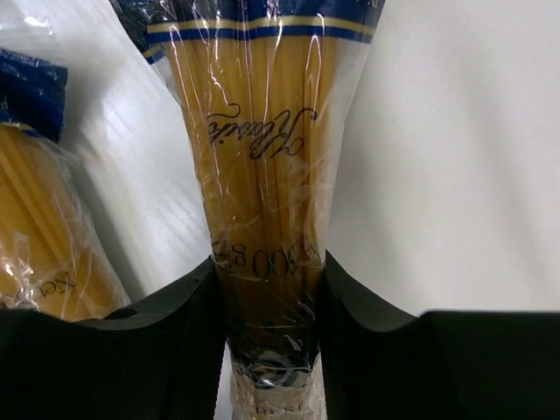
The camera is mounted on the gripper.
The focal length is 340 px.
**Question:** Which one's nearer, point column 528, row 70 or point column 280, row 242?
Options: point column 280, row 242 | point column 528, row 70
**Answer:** point column 280, row 242

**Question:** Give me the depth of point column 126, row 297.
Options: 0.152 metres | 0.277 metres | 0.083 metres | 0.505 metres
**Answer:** 0.152 metres

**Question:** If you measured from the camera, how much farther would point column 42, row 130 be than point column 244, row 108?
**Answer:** 0.034 metres

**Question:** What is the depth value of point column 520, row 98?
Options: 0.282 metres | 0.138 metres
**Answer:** 0.138 metres

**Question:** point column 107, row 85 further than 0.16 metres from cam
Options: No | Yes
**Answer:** No

